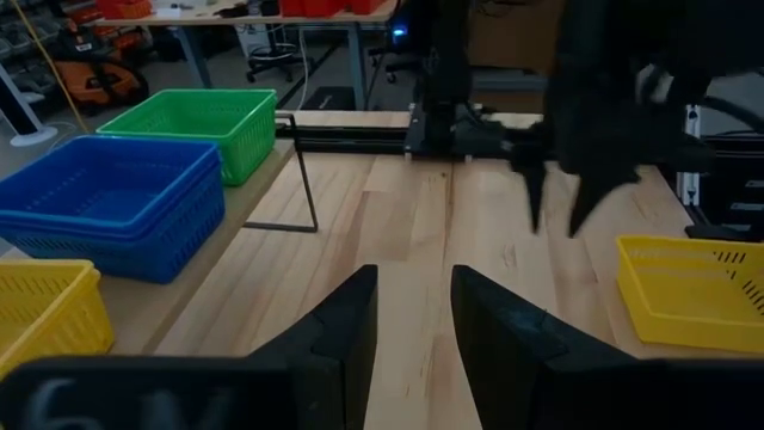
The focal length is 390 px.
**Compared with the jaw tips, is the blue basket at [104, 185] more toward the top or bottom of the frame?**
top

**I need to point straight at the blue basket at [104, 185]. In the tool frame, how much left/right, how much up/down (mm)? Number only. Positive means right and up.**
(-278, -39)

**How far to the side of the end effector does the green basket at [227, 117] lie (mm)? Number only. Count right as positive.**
-193

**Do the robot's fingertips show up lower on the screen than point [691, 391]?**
no

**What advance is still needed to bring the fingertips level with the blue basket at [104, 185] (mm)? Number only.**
256

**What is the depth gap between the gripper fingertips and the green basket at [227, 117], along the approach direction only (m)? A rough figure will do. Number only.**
0.36

